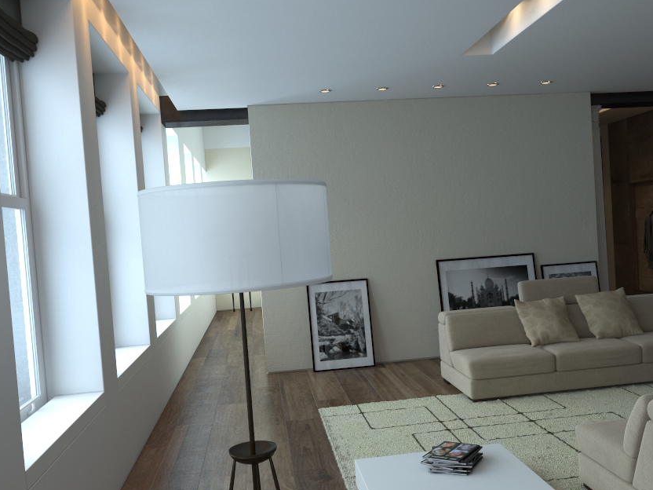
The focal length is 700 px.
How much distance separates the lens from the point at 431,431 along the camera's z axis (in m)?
5.08

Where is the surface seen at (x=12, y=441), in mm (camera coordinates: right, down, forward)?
(-1185, 742, 2661)

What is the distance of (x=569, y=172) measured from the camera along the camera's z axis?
8153 millimetres

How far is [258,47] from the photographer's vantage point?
5.44 meters

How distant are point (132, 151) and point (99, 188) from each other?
158 cm

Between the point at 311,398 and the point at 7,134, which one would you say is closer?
the point at 7,134

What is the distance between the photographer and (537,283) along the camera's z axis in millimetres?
6604

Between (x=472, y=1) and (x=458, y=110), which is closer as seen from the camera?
(x=472, y=1)

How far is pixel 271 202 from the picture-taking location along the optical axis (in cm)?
234

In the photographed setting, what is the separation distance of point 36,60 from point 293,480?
2.95m

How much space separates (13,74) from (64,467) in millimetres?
2248

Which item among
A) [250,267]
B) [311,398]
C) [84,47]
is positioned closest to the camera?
[250,267]

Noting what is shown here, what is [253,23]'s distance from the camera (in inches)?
190

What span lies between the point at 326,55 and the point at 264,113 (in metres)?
2.11

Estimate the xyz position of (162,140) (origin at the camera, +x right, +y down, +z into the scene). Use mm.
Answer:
(-1850, -1170, 7962)

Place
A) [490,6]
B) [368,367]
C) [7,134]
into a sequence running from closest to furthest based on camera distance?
[7,134], [490,6], [368,367]

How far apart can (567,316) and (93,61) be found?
15.3 ft

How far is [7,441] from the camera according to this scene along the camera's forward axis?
2613mm

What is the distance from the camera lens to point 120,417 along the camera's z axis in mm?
4600

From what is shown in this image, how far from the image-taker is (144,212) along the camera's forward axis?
2.46 meters

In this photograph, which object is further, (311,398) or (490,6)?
(311,398)

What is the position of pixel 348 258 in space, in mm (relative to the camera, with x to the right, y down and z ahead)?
(246, 157, 7901)

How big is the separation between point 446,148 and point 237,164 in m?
7.92
